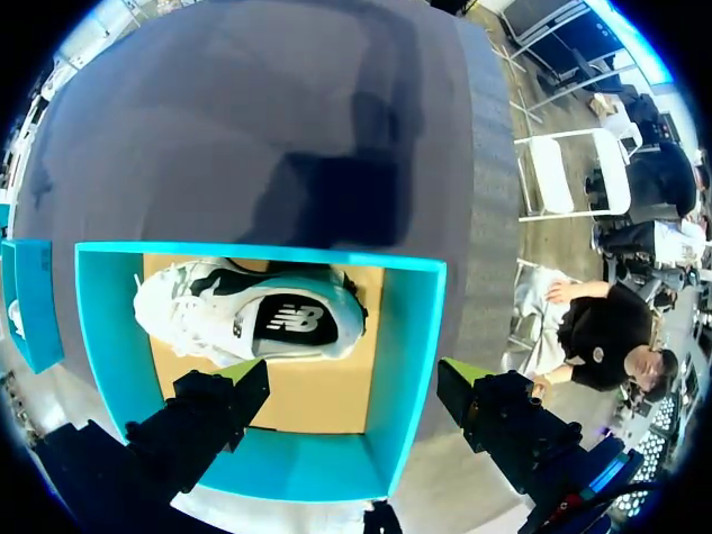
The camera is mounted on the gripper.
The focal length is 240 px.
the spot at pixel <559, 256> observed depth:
1325 mm.
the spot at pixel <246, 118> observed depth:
261 mm.
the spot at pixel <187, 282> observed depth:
208 mm.
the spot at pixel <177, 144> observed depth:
243 mm.
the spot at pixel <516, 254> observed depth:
355 mm.
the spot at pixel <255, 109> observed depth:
261 mm.
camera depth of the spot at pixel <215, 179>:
262 mm.
